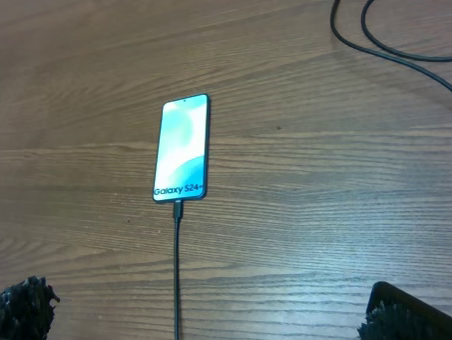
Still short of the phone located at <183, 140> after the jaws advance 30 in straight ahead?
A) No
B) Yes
A) No
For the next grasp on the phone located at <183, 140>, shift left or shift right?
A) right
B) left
B) left
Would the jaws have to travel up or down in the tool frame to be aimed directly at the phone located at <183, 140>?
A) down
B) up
A) down
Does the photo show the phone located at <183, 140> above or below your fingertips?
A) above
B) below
A) above
